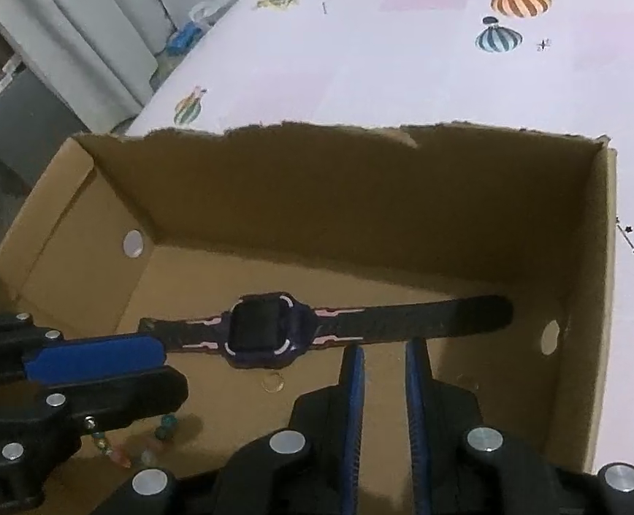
1. Find the depth of point 36,99. Tell me briefly.
120 cm.
2. How far from the camera would you say point 377,355 is? Answer in a sentence.
The depth is 23 cm.
3. Less than 10 cm between the lens and point 106,283?
no
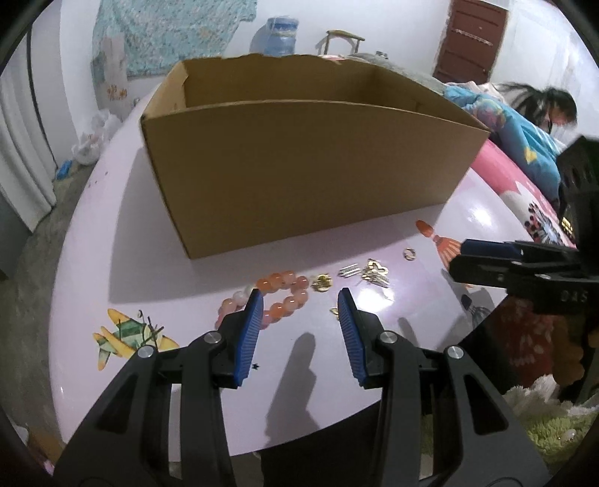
4. Find the depth of point 174,240. Tell me briefly.
17 cm.
5. How far from the camera would you say point 217,260 is? Answer in a sentence.
The depth is 16 cm.
6. Less than 45 cm between the lens and point 239,96?
yes
